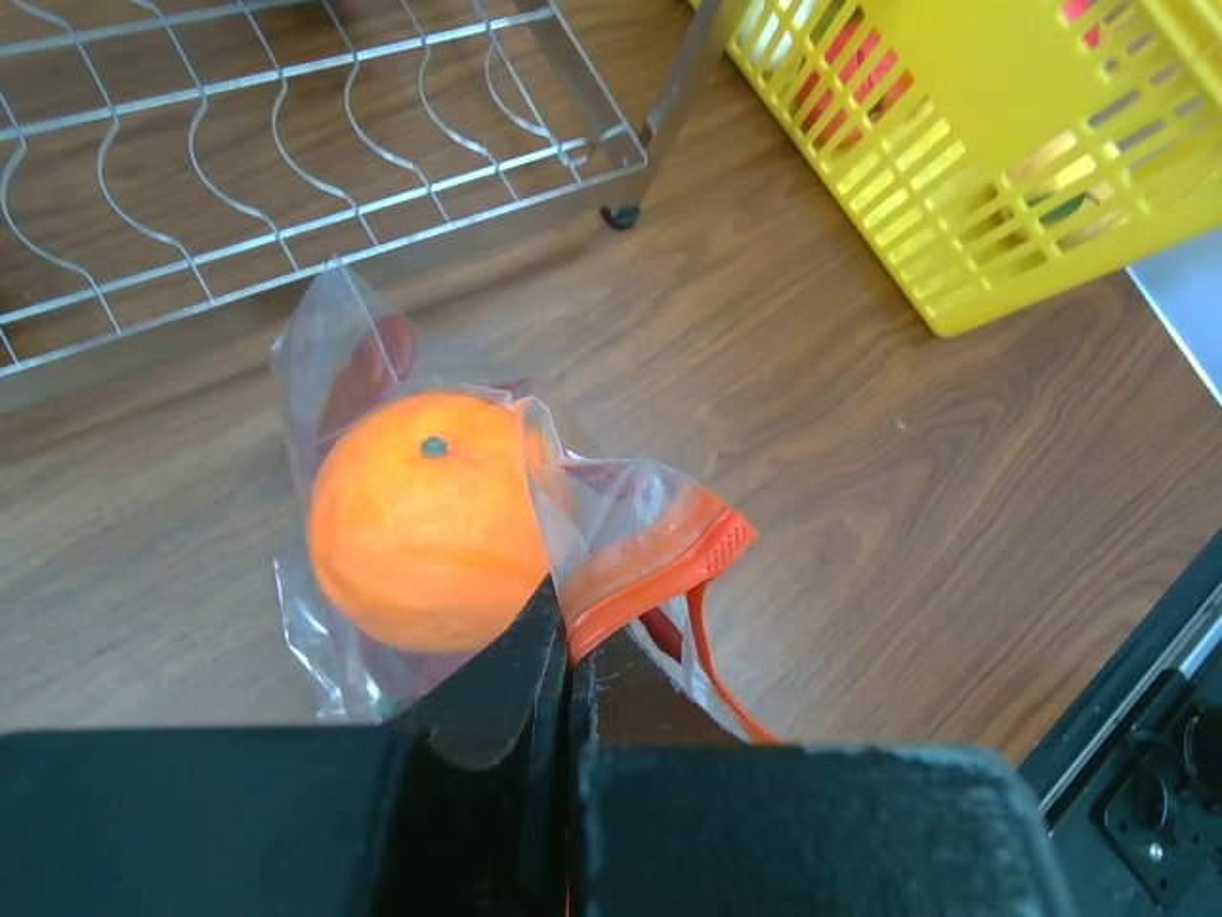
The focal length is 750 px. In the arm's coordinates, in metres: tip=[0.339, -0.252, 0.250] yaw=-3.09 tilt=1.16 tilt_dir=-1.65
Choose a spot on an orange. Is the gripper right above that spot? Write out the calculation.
Orange: pixel (422, 530)
Spot straight below the gripper: (582, 587)
Offset right in the picture ≈ -0.030 m
Offset up in the picture ≈ 0.018 m
Picture right, in the arm's axes = (cos(yaw), sin(yaw)) = (cos(-3.09), sin(-3.09)) = (-0.999, -0.052)
Picture up, in the arm's axes = (-sin(yaw), cos(yaw)) = (0.052, -0.999)
Move = offset right × picture right + offset up × picture up = -0.030 × (-0.999, -0.052) + 0.018 × (0.052, -0.999) = (0.031, -0.016) m
Goal = tip + move = (0.339, -0.252) + (0.031, -0.016) = (0.370, -0.268) m
Distance to move = √(0.031² + (-0.016)²) = 0.035 m
Lined up (within 0.02 m)? 0.035 ≥ 0.02, so no
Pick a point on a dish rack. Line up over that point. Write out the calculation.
Dish rack: pixel (201, 151)
Spot straight below the gripper: (582, 587)
Offset right in the picture ≈ -0.152 m
Offset up in the picture ≈ 0.249 m
Picture right, in the arm's axes = (cos(yaw), sin(yaw)) = (cos(-3.09), sin(-3.09)) = (-0.999, -0.052)
Picture up, in the arm's axes = (-sin(yaw), cos(yaw)) = (0.052, -0.999)
Move = offset right × picture right + offset up × picture up = -0.152 × (-0.999, -0.052) + 0.249 × (0.052, -0.999) = (0.165, -0.241) m
Goal = tip + move = (0.339, -0.252) + (0.165, -0.241) = (0.504, -0.493) m
Distance to move = √(0.165² + (-0.241)²) = 0.292 m
Lined up before moving (within 0.02 m)? 0.292 ≥ 0.02, so no
